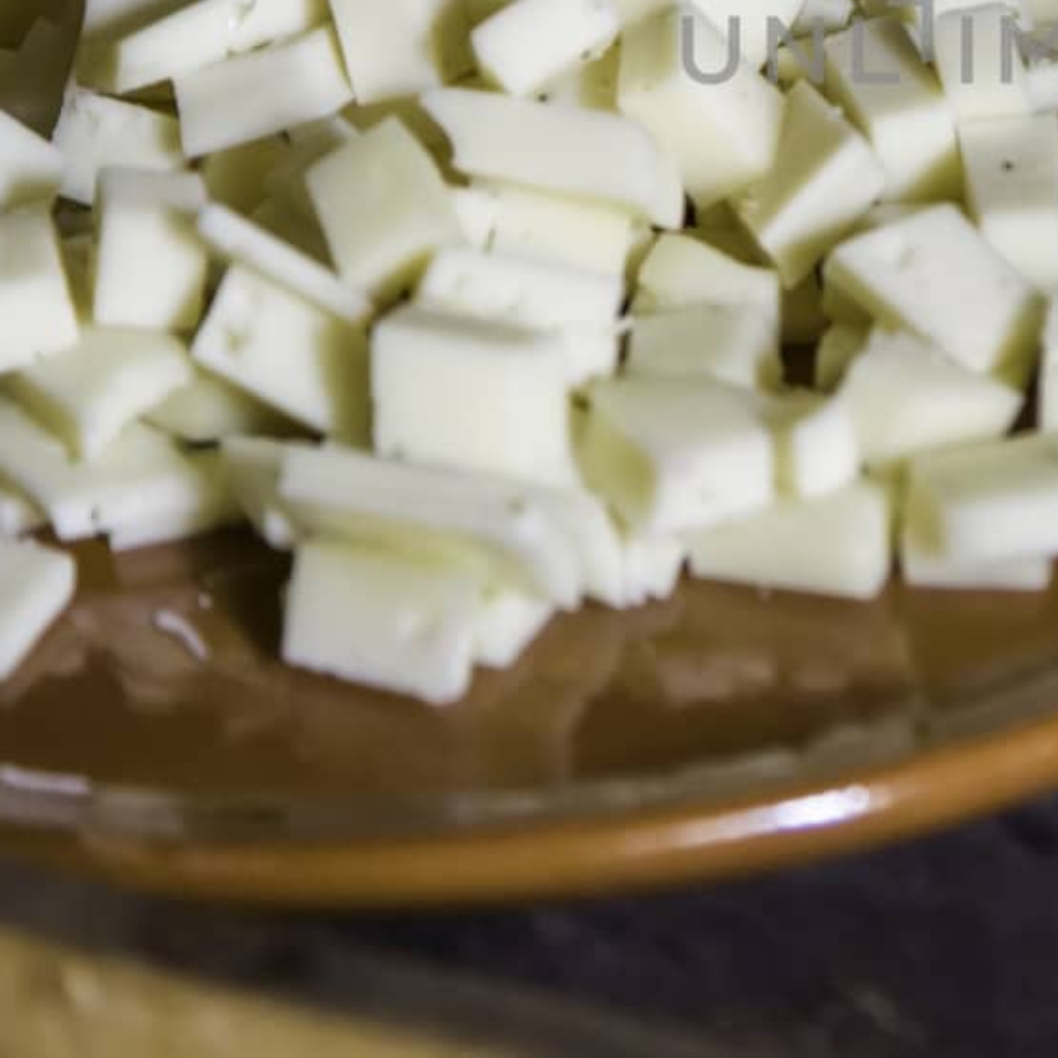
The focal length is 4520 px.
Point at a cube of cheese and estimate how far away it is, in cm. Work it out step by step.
Location: (435, 517)
Endpoints: (275, 477), (580, 549)
Span in the image = √((580 - 275)² + (549 - 477)²) = 313 px
Actual span ≈ 3.6 cm
Distance = focal length × actual span / span in the image = 4520 × 3.6 / 313 = 52.0 cm
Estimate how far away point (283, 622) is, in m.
0.53
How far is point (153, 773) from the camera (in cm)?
51.5
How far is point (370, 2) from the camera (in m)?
0.57
